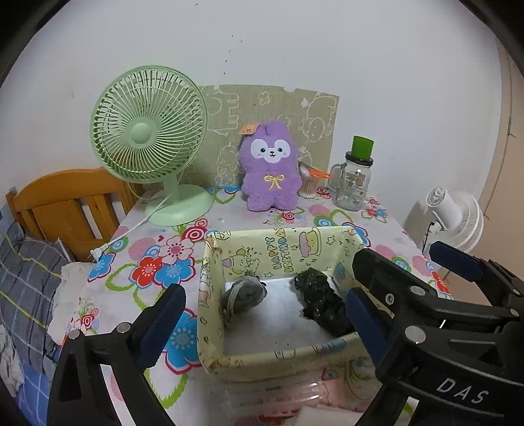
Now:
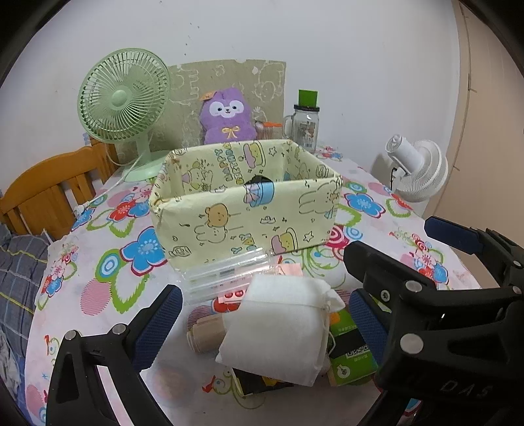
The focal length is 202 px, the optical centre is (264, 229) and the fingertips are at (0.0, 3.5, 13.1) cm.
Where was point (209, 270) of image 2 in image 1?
[255, 388]
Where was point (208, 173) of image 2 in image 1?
[254, 261]
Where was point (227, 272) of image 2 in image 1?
[273, 389]
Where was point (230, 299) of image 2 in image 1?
[275, 414]
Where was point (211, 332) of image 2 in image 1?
out of view
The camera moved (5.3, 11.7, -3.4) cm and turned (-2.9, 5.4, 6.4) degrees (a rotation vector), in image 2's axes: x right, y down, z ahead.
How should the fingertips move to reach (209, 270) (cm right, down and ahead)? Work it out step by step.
In image 1: (255, 388)
Lens distortion: too large to triangulate
Depth by eye ~ 20.7 cm
Right of the camera ~ -5.9 cm
Down from the camera ~ 4.5 cm
From the fingertips = (right, down, depth) - fingertips = (-5.9, 4.5, 20.7) - (0.0, 3.5, 13.1) = (-5.9, 1.0, 7.6) cm
Between the fingers? no
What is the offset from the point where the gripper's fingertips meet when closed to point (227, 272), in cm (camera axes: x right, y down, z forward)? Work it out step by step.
In image 1: (273, 389)
Lens distortion: too large to triangulate
Depth by eye ~ 20.8 cm
Right of the camera ~ -3.9 cm
Down from the camera ~ 4.6 cm
From the fingertips = (right, down, depth) - fingertips = (-3.9, 4.6, 20.8) - (0.0, 3.5, 13.1) = (-3.9, 1.1, 7.7) cm
Between the fingers? no
